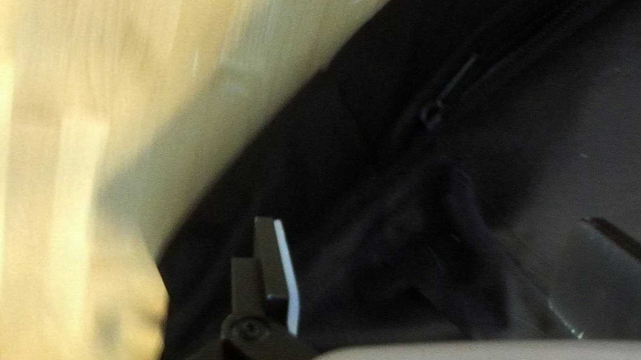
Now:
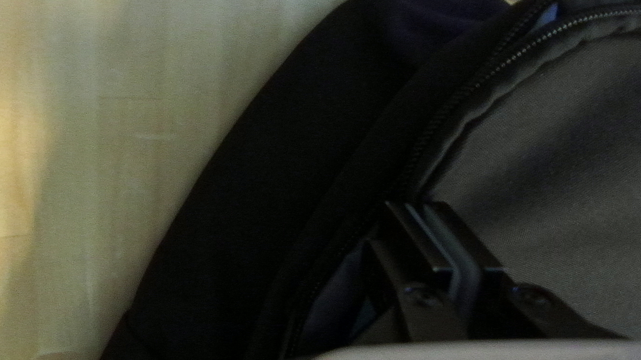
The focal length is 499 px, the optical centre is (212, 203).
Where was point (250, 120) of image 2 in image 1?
out of view
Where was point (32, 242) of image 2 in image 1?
out of view
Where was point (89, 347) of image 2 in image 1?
[254, 70]
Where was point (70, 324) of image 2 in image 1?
[247, 43]
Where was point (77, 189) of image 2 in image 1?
out of view
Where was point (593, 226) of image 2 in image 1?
out of view
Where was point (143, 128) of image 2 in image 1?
out of view
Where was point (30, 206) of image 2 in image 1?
out of view
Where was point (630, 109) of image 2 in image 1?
out of view
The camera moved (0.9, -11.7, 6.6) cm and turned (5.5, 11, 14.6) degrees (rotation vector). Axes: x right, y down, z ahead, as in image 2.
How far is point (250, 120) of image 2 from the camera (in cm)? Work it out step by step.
In image 1: out of view, so can't triangulate
Depth by eye ≈ 22.8 cm
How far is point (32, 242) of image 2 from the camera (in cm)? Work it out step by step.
In image 1: out of view, so can't triangulate
Depth by eye ≈ 21.2 cm
